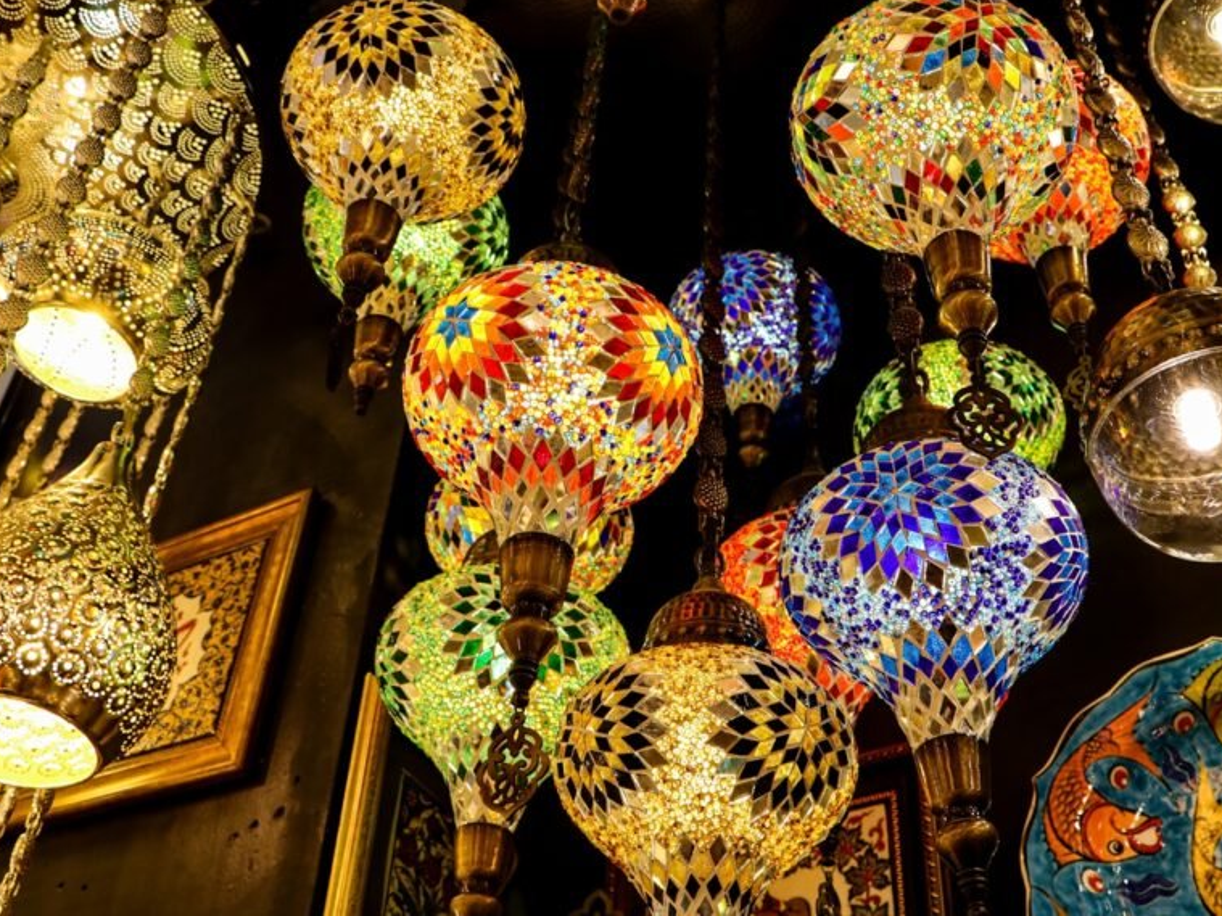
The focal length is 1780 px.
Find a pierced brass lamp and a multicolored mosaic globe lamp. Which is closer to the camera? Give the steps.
Pierced brass lamp: pixel (44, 633), depth ≈ 111.9 cm
Multicolored mosaic globe lamp: pixel (551, 419), depth ≈ 96.3 cm
Comparison: 96.3 < 111.9
Answer: multicolored mosaic globe lamp
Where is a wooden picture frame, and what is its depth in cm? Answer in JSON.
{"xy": [189, 725], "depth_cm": 146.8}
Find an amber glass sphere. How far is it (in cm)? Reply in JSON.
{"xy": [1214, 425], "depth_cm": 92.5}
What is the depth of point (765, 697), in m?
0.939
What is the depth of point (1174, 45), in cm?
110.4
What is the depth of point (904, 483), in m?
0.947
